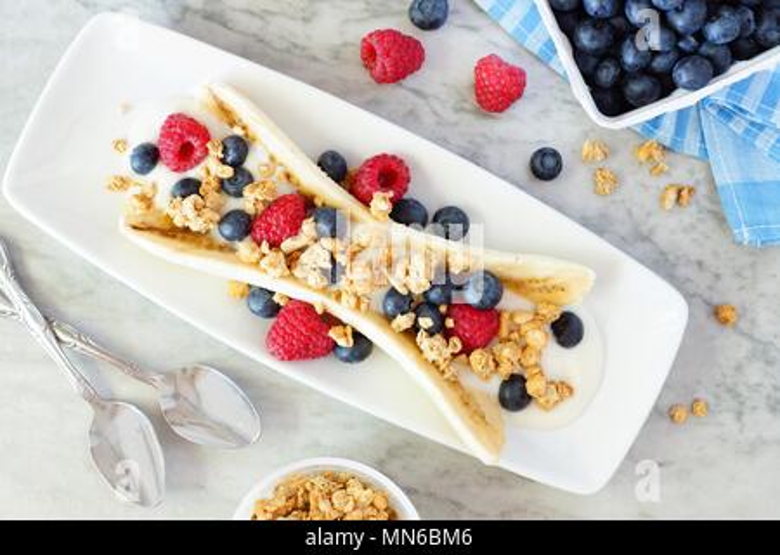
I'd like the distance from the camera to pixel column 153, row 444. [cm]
I'd estimate 66.5 cm.
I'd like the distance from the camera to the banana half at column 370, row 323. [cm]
I'd estimate 63.3 cm.
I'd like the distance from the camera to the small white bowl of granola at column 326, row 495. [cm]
I'd estimate 62.8 cm.
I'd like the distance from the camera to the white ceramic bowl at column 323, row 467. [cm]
I'd estimate 63.4 cm.
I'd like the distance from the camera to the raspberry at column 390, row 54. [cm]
I'd estimate 66.1 cm.
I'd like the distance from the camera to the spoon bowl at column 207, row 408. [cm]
I'd estimate 66.2 cm.
